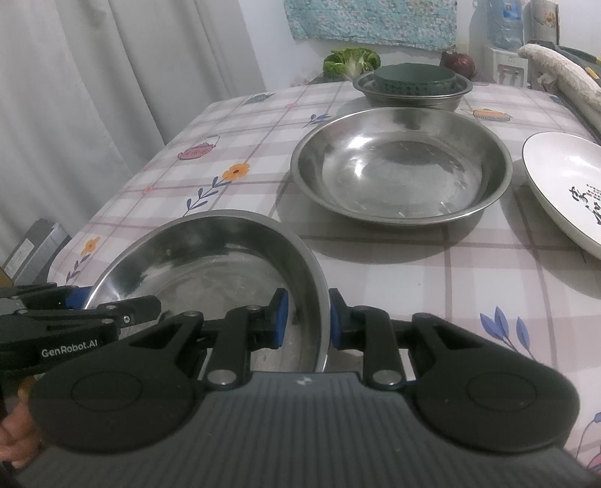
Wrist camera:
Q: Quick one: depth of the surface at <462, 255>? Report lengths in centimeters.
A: around 17.1 centimeters
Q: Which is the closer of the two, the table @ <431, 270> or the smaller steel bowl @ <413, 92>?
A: the table
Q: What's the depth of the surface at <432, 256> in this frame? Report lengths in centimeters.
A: around 17.8 centimeters
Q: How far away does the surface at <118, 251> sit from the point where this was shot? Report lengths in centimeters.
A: around 26.6 centimeters
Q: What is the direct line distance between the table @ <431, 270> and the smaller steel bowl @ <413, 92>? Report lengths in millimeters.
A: around 223 millimeters
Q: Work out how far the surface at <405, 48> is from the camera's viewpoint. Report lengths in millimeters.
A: around 1606 millimeters
